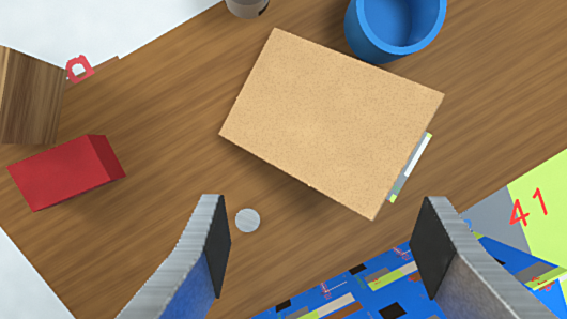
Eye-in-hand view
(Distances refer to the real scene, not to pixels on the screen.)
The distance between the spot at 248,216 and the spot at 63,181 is 132 mm.
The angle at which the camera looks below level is 84 degrees.
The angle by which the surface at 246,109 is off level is 28 degrees.
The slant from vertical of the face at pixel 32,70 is 0 degrees.
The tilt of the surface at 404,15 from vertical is 88 degrees.
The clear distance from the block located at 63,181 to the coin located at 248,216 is 90 mm.
